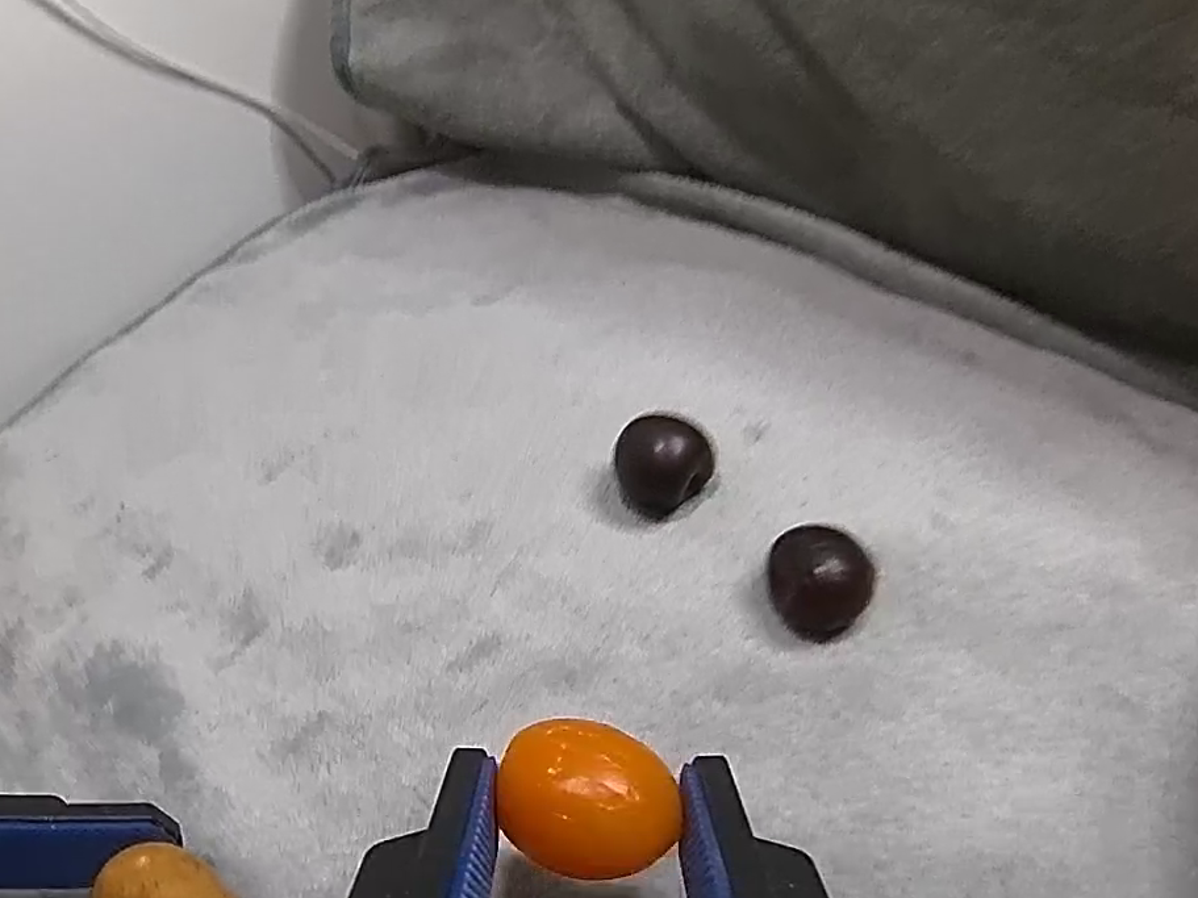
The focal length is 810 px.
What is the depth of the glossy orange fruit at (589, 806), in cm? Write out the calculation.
Physical size ≈ 2.4 cm
Endpoints: (589, 719), (589, 882)
Size in the image = 882 − 719 = 163 px
Depth = focal length × physical size / size in the image = 810 × 2.4 / 163 = 11.9 cm
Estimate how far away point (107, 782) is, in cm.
16.6
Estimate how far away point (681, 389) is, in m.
0.227
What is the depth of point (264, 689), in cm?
18.0
